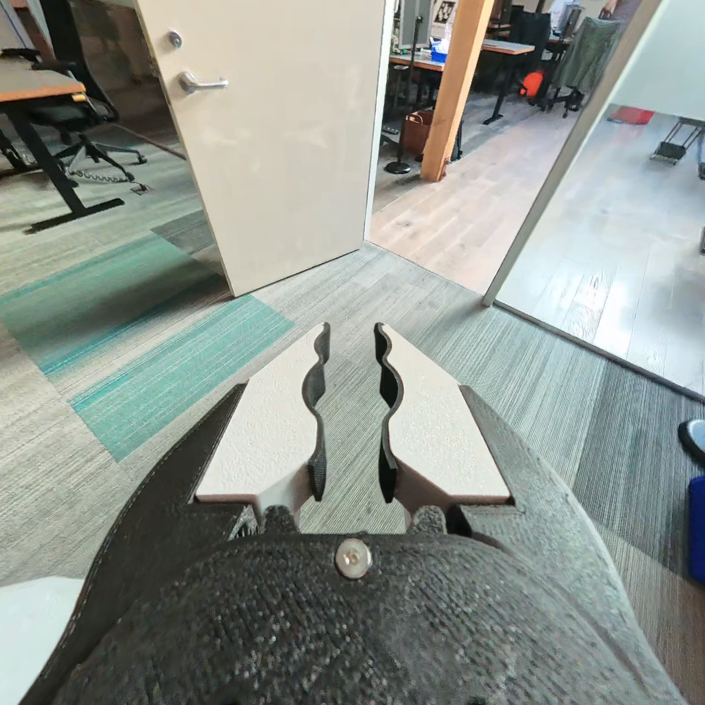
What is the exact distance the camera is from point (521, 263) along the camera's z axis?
200.1cm

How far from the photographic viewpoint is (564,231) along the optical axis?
2267 millimetres

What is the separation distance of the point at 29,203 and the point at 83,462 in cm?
227.9

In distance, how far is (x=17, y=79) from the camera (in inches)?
65.61

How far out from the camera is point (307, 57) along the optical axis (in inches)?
44.55

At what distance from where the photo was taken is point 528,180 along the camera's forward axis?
2914 mm

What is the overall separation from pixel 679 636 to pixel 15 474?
7.154ft

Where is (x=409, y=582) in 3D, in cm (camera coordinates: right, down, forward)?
(0.9, 3.6, 4.7)

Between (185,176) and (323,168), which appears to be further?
(185,176)

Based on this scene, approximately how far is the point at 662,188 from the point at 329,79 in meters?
3.711

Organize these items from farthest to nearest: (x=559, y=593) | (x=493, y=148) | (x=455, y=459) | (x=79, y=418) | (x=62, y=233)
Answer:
1. (x=493, y=148)
2. (x=62, y=233)
3. (x=79, y=418)
4. (x=455, y=459)
5. (x=559, y=593)

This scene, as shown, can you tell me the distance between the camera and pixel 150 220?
2.083 m

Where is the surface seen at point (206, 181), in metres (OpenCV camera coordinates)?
(-0.588, -0.685, 1.188)

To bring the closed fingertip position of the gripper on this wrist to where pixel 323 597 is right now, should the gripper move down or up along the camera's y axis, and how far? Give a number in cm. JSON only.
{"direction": "down", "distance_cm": 5.2}

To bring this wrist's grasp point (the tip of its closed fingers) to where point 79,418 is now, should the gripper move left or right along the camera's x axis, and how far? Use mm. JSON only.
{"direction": "left", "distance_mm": 1076}

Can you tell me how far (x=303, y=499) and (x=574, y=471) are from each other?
1467 mm

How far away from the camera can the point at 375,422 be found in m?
1.239

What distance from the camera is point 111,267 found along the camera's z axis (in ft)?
5.726

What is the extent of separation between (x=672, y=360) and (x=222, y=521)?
7.406ft

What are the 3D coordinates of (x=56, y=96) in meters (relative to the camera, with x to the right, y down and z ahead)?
(-1.717, -1.482, 1.714)

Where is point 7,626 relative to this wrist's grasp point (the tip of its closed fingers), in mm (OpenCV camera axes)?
(-769, 626, 507)

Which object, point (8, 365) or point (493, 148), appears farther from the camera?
point (493, 148)

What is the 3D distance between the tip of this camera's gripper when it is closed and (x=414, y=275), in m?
1.818

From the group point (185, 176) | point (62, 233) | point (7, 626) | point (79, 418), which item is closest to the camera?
point (7, 626)

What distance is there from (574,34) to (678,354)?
224.31 inches

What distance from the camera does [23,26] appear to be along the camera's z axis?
10.879 feet

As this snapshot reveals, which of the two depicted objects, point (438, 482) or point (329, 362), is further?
point (329, 362)
